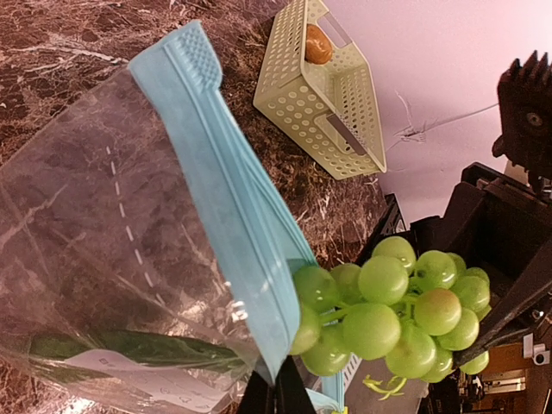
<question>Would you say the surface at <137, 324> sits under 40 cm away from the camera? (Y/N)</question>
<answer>Y</answer>
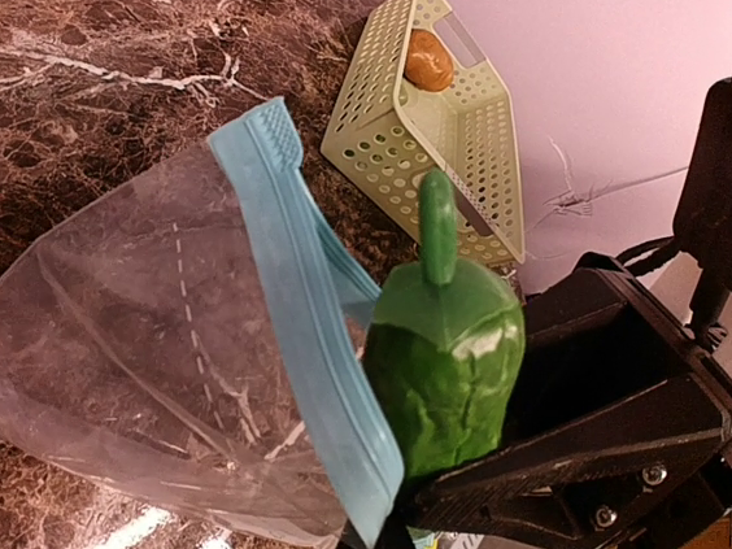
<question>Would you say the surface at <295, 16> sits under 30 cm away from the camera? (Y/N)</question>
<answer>N</answer>
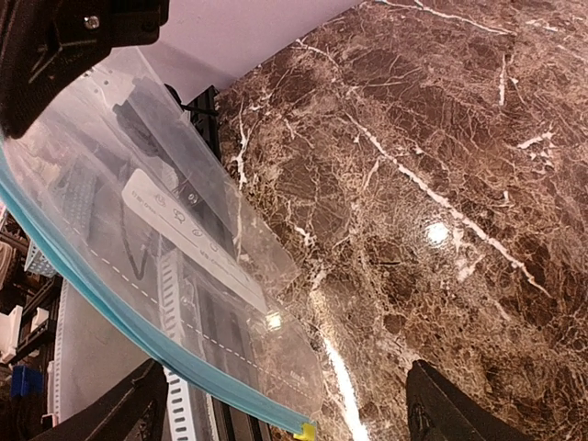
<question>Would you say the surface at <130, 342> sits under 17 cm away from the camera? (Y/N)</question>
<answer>N</answer>
